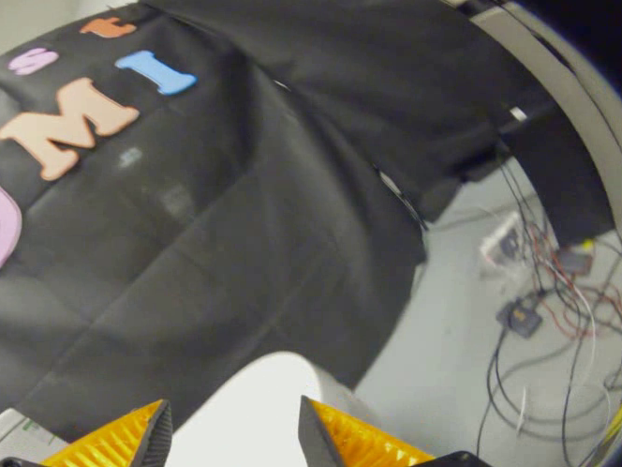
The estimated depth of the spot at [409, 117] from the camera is 35 inches.
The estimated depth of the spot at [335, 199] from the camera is 36 inches.
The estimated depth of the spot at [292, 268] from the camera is 31 inches.
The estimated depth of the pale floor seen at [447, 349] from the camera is 24 inches.
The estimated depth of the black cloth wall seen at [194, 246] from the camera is 27 inches.
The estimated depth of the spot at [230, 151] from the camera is 32 inches.
